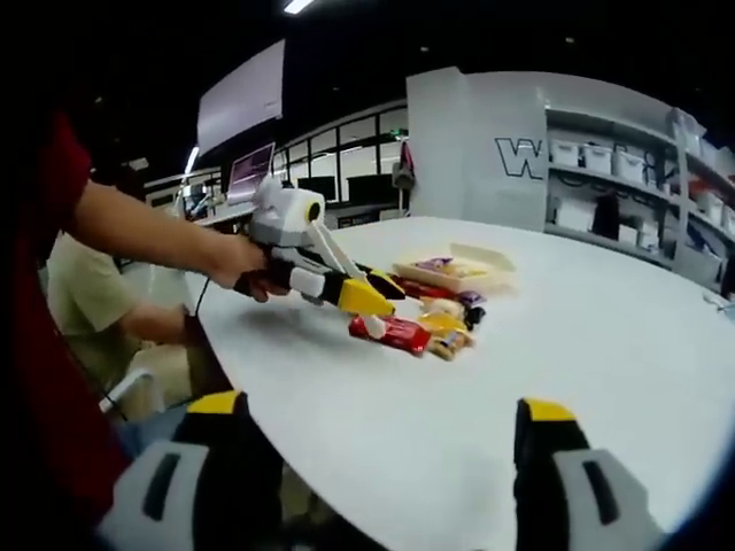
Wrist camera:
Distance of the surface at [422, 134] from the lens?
91.8 in
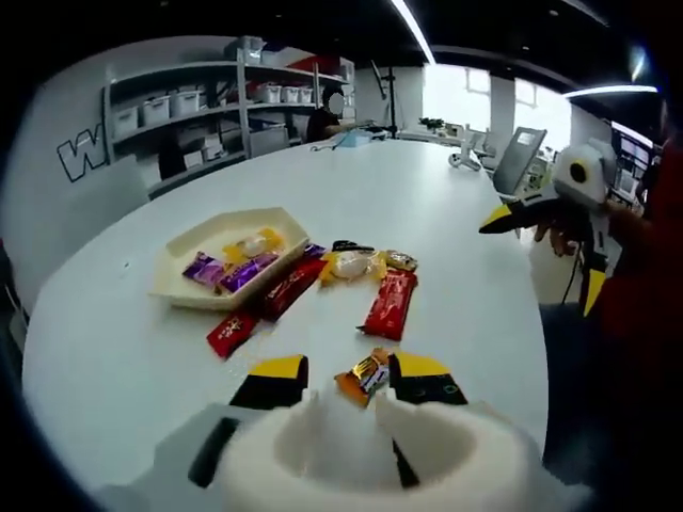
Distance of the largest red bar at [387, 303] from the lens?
7.1 in
